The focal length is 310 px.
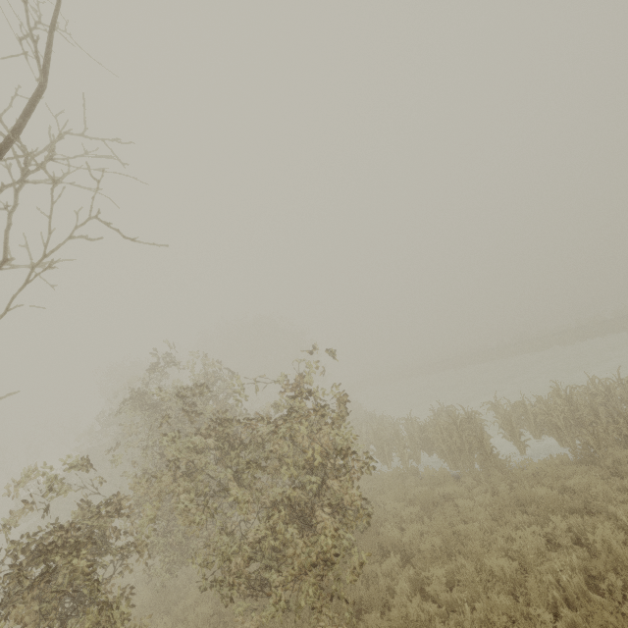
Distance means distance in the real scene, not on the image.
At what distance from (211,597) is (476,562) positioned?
6507mm

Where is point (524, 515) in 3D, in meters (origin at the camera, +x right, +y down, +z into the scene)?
(4.79, 4.59, 7.14)

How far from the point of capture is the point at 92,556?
491cm

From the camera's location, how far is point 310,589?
5.34m

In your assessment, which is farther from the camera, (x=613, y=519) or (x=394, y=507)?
(x=394, y=507)

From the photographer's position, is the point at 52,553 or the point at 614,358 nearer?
the point at 52,553

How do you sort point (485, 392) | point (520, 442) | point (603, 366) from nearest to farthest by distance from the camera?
point (520, 442)
point (603, 366)
point (485, 392)

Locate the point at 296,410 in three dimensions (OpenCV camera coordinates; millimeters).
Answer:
(-356, 2003, 6508)

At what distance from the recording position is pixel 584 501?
24.1ft

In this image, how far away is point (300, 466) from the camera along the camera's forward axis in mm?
6125

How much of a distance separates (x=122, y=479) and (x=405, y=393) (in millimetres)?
28806

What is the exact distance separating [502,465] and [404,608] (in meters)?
5.93

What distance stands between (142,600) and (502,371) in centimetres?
3274

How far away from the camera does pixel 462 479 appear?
33.4 ft

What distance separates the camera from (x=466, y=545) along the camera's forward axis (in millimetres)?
7148

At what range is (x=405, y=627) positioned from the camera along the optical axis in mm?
5715

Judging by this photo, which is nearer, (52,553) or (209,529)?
(52,553)

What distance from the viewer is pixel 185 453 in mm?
5844

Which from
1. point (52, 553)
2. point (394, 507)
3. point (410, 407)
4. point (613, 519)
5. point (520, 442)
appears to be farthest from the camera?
point (410, 407)

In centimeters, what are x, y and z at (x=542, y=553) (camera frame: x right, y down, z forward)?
(447, 470, 615)
